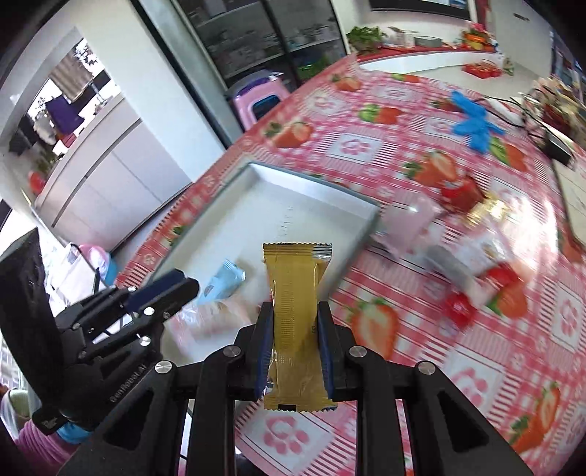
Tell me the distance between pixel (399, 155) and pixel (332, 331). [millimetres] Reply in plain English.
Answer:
Measured point to point, pixel (399, 155) and pixel (332, 331) are 290 millimetres apart.
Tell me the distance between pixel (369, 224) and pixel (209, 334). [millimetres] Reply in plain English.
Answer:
Measured point to point, pixel (369, 224) and pixel (209, 334) are 201 millimetres apart.
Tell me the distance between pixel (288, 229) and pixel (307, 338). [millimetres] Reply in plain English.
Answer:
Measured point to point, pixel (288, 229) and pixel (307, 338) are 180 millimetres apart.
